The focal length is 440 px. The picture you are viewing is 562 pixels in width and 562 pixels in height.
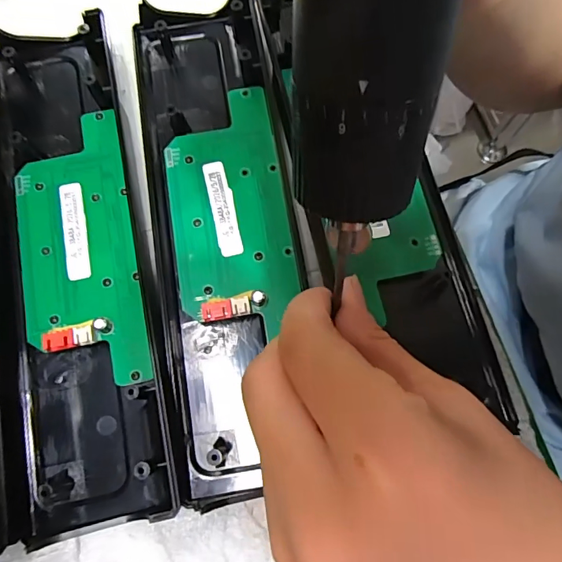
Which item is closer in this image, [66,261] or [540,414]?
[66,261]

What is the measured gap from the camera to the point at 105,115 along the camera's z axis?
22.5 centimetres

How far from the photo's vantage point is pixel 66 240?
0.675 ft

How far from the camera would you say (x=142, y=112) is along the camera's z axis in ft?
0.777

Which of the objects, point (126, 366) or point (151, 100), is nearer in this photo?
point (126, 366)

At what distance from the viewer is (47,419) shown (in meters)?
0.191

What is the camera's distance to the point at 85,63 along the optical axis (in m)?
0.237

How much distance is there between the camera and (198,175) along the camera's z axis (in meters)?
0.215

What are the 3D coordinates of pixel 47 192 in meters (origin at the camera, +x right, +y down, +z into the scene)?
(-0.113, -0.043, 0.213)

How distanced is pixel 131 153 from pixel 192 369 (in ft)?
0.387

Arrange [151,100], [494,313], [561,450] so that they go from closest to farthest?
[151,100] → [561,450] → [494,313]

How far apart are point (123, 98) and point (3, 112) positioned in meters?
0.063

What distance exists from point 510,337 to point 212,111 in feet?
0.800

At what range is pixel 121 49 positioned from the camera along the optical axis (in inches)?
9.72

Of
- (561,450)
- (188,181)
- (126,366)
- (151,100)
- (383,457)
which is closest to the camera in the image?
(383,457)

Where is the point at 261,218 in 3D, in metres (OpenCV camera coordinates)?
(-0.009, -0.030, 0.208)

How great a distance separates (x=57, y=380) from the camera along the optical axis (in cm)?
19.6

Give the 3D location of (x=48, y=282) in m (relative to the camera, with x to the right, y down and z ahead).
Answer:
(-0.107, 0.001, 0.201)

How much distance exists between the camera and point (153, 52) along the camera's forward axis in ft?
0.795

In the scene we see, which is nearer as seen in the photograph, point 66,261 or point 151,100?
point 66,261

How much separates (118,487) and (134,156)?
0.160 m

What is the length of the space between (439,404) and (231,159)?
15.1cm
